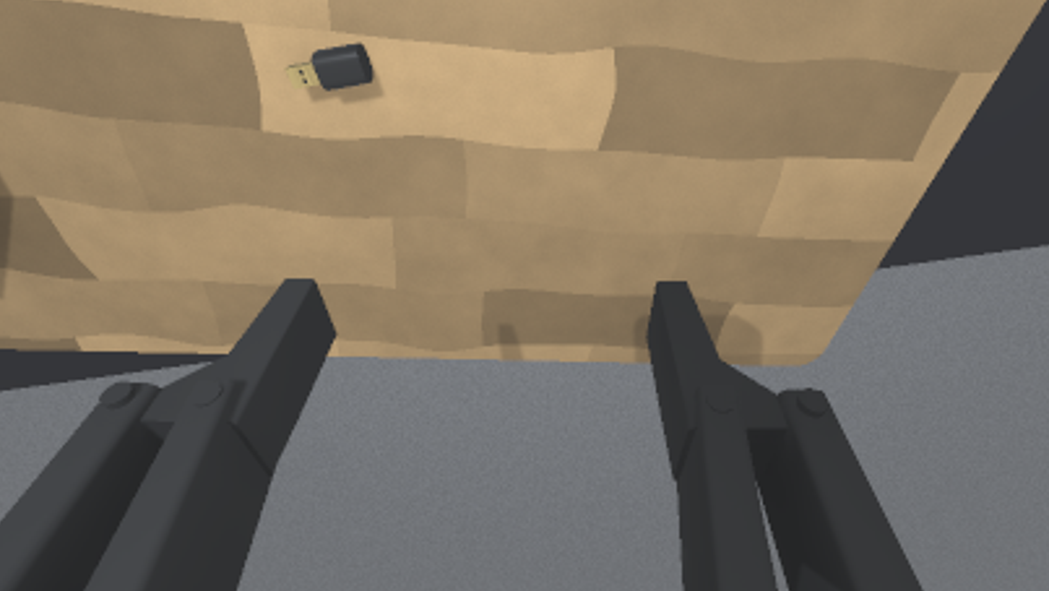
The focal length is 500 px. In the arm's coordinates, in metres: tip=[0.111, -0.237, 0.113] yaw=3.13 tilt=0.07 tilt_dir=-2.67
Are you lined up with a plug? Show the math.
Plug: pixel (334, 68)
Spot straight below the gripper: (501, 103)
Gap right in the picture: about -0.062 m
Gap up in the picture: about 0.020 m
Picture right, in the arm's axes = (cos(yaw), sin(yaw)) = (cos(3.13), sin(3.13)) = (-1.000, 0.012)
Picture up, in the arm's axes = (-sin(yaw), cos(yaw)) = (-0.012, -1.000)
Move = gap right * picture right + gap up * picture up = -0.062 * (-1.000, 0.012) + 0.020 * (-0.012, -1.000) = (0.062, -0.021) m
Goal = tip + move = (0.111, -0.237) + (0.062, -0.021) = (0.173, -0.258) m
Distance to move = sqrt(0.062^2 + (-0.021)^2) = 0.065 m
Lined up (within 0.02 m)? 0.065 >= 0.02, so no
